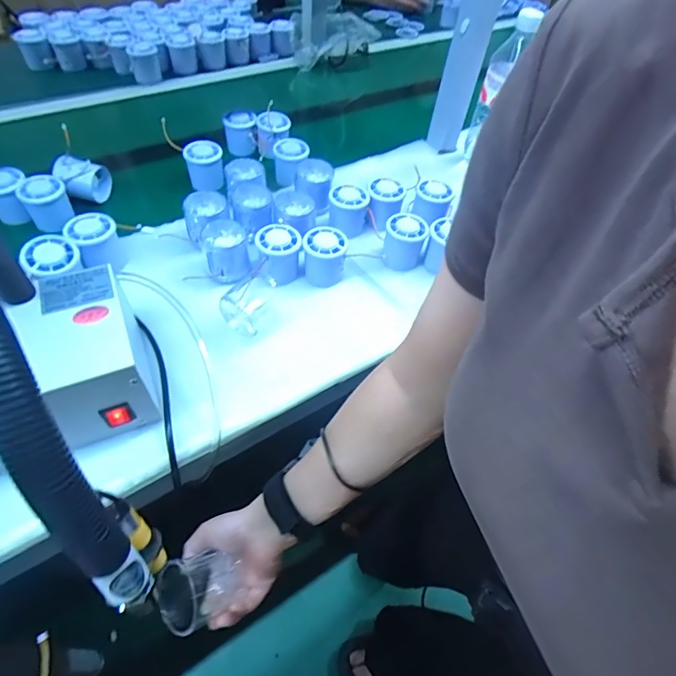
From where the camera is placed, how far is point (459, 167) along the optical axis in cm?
77.9

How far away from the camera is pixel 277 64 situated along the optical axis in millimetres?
1004

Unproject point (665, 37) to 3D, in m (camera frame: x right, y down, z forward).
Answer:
(0.104, -0.095, 0.137)

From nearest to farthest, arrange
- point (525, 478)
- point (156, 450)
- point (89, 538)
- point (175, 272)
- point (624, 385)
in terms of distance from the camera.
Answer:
1. point (624, 385)
2. point (525, 478)
3. point (89, 538)
4. point (156, 450)
5. point (175, 272)

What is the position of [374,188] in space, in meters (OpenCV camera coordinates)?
(0.052, -0.212, 0.615)

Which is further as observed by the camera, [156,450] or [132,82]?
[132,82]

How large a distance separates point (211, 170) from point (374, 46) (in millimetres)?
676

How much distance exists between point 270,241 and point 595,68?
42.0 cm

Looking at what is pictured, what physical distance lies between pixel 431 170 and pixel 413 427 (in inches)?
23.24

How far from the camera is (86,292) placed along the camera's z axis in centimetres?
39.5

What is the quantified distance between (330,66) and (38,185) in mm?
721

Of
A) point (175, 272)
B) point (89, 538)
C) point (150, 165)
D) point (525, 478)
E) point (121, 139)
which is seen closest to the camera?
point (525, 478)

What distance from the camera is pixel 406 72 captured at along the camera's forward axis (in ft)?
3.69

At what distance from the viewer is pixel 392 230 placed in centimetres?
57.0

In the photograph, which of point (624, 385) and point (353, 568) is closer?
point (624, 385)

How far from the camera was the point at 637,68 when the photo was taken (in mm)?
141

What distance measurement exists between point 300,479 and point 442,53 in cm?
124.9

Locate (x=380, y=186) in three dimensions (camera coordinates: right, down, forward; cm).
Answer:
(6.0, -21.5, 61.5)

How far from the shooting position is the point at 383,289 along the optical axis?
0.61 meters

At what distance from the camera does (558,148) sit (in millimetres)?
159

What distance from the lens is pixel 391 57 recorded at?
1107 mm

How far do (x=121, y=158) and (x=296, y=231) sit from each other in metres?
0.38

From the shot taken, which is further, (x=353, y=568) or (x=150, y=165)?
(x=353, y=568)
